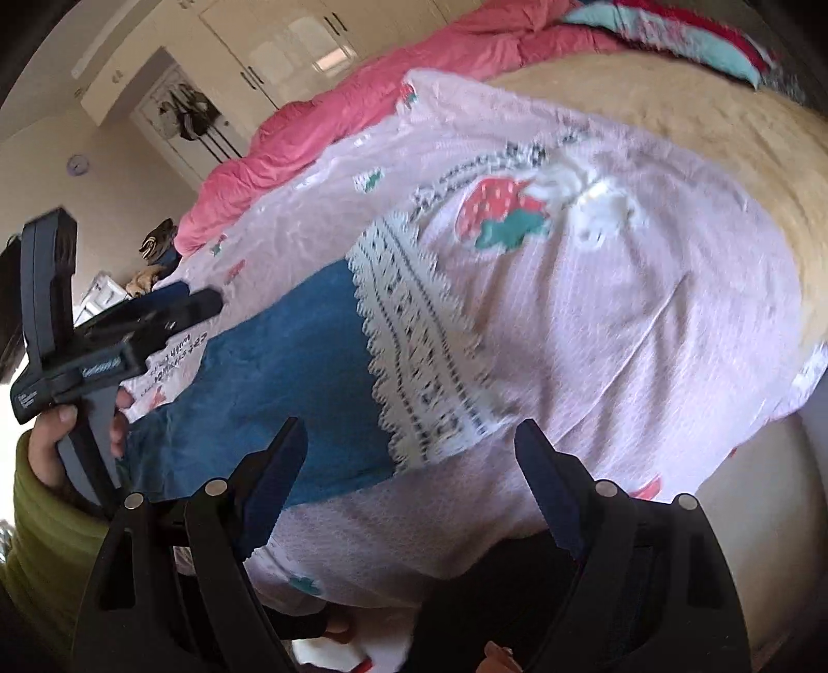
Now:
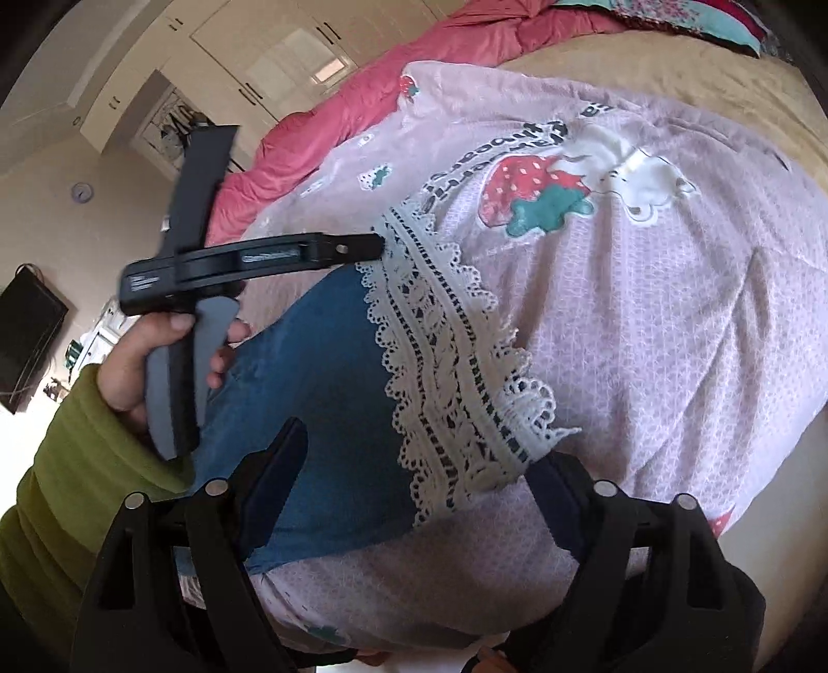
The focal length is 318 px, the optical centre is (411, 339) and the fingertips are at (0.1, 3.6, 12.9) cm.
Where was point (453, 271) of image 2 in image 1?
[429, 278]
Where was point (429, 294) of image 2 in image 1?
[408, 296]
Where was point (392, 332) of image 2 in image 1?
[376, 323]
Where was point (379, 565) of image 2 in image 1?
[357, 509]
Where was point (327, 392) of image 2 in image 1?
[317, 370]
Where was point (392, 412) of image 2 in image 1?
[372, 385]
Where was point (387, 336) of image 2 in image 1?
[372, 326]
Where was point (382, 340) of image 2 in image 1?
[367, 330]
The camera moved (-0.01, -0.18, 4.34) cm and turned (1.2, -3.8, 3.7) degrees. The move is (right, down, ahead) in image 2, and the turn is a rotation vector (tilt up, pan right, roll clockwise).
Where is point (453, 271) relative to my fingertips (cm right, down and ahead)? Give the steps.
In image 1: (429, 278)
Lens distortion: too large to triangulate
Depth by eye ≈ 17.0 cm
Right of the camera ≈ 2.3 cm
Down from the camera ≈ -3.8 cm
Offset = (right, down, depth) − fingertips = (2.3, -3.8, 17.0) − (0.1, 3.6, 12.9) = (2.2, -7.4, 4.1) cm
Between the fingers? no
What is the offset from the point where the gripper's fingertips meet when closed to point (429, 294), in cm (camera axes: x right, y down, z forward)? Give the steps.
In image 1: (408, 296)
Lens distortion: small
With the camera's turn undone = (408, 296) rotated by (-1.2, 3.8, -3.7) degrees = (427, 302)
Shift in y = 302 − 294 = 8 px, too small to triangulate
Depth by eye ≈ 17.2 cm
Right of the camera = (x − centre x) × depth / focal length = (429 − 411) × 17.2 / 318 = 1.0 cm
Down from the camera = (y − centre y) × depth / focal length = (294 − 339) × 17.2 / 318 = -2.4 cm
Offset = (right, down, depth) − fingertips = (1.0, -2.4, 17.2) − (0.1, 3.6, 12.9) = (0.9, -6.0, 4.3) cm
Between the fingers? no
